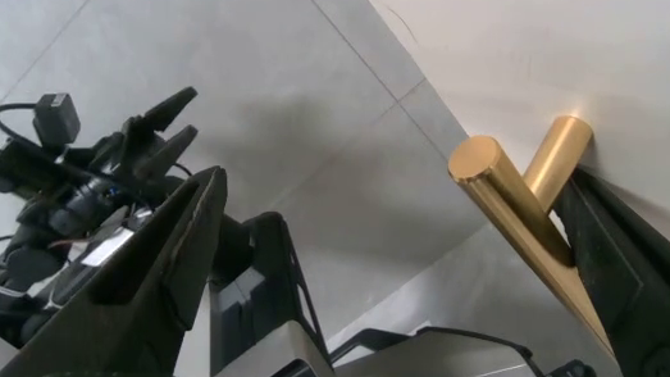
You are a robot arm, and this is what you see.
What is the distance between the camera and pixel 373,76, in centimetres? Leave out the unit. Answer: 63.7
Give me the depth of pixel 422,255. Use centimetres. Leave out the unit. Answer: 92.0
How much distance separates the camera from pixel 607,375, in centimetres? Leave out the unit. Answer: 62.4
